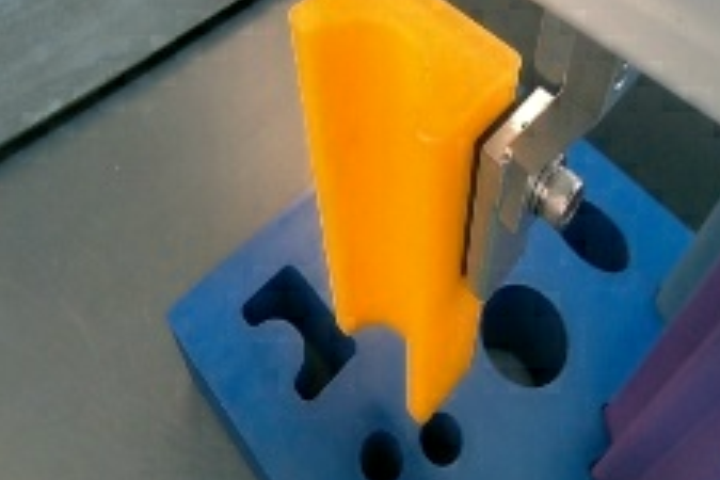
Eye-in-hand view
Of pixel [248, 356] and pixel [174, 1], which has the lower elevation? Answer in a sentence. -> It's pixel [174, 1].
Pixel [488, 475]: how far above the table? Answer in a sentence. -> It's 4.9 cm up.
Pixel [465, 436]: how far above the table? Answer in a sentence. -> It's 5.0 cm up.
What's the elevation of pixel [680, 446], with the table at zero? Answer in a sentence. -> It's 9.2 cm up.
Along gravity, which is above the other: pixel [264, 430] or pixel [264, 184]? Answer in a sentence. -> It's pixel [264, 430].
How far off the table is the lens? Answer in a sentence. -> It's 25.3 cm up.
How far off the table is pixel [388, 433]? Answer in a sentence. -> Its height is 4.9 cm.
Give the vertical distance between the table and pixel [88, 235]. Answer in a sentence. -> Its height is 0.0 cm.
